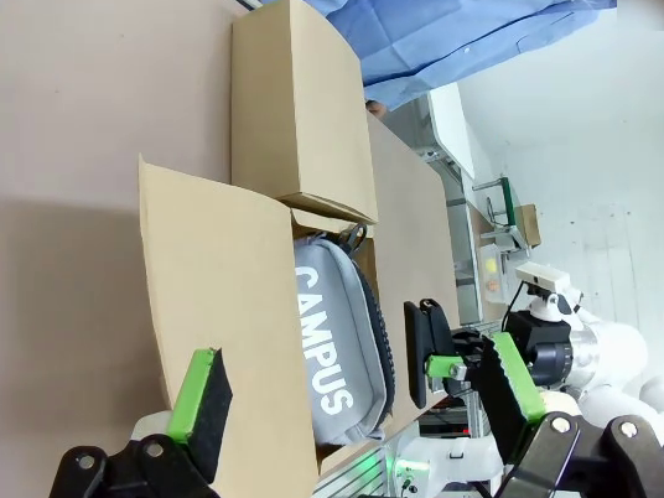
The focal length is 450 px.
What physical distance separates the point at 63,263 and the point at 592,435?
1.045 ft

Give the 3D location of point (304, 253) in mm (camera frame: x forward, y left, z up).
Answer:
(407, 25, -4)

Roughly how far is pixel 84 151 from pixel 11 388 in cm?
18.3

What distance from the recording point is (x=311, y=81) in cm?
45.7

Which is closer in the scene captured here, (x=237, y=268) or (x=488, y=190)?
(x=237, y=268)

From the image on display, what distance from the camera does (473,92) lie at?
275.4cm

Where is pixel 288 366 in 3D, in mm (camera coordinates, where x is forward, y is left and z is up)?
(337, 34, -90)

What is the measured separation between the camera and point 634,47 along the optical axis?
2.03 meters

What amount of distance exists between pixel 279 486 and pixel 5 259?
0.794ft

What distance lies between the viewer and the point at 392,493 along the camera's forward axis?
959 mm

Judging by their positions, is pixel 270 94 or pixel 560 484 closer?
pixel 560 484

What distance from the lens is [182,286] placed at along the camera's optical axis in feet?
0.73

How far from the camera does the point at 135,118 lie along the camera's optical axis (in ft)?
1.16

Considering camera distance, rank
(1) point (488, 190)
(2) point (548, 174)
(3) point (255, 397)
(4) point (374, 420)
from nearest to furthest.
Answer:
(3) point (255, 397) → (4) point (374, 420) → (1) point (488, 190) → (2) point (548, 174)

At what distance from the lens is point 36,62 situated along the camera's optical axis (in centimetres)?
26.6

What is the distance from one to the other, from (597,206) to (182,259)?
3357mm

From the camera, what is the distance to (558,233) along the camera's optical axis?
3.05 metres

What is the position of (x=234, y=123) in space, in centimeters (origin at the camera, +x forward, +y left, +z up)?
(45.7, 10.3, 13.3)

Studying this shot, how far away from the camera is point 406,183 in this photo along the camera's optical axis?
96.2 centimetres

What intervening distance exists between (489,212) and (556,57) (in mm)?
1054

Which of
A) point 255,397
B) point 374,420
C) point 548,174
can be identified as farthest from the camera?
point 548,174

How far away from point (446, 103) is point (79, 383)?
65.69 inches

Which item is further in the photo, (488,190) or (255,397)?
(488,190)
